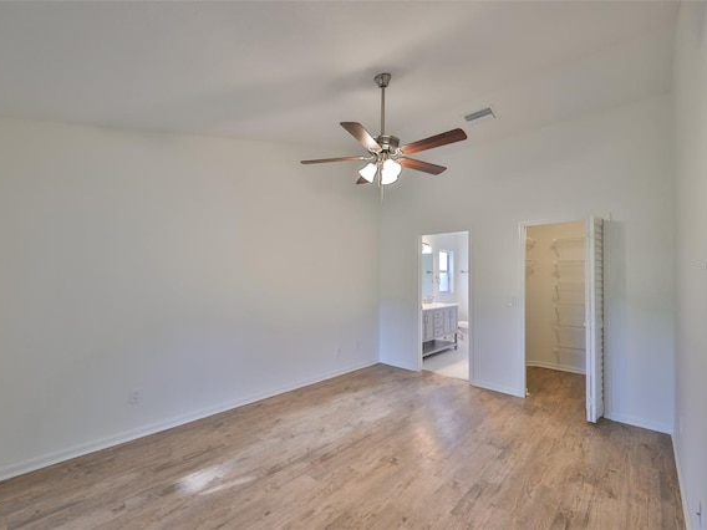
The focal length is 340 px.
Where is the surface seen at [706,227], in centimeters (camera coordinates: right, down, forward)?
(153, -16, 154)

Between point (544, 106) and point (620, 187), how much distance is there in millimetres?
1085

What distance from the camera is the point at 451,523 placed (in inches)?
79.8

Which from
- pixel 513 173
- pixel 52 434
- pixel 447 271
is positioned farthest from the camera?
pixel 447 271

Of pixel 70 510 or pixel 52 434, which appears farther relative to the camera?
pixel 52 434

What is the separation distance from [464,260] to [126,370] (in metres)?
7.82

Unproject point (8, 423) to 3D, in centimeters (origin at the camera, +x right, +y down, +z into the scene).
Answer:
(-250, 115, 239)

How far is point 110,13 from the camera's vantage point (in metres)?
1.64

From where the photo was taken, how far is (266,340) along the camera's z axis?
3.97 meters

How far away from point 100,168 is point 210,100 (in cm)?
111

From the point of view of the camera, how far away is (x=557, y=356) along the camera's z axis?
5.19 metres

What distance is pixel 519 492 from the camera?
231cm

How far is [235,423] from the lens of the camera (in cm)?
328

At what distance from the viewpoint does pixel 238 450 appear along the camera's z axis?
279 cm

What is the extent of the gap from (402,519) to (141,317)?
2.62m

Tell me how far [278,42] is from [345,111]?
3.85ft

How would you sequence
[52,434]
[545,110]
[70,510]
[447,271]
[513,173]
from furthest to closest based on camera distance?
[447,271] > [513,173] > [545,110] > [52,434] > [70,510]

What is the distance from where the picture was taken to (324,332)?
181 inches

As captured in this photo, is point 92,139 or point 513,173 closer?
point 92,139

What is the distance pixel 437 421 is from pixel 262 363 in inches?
78.5

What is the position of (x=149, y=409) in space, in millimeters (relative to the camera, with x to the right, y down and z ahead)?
(-1867, 1329, 3070)

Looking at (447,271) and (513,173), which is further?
(447,271)

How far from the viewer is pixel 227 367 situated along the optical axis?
11.9 ft
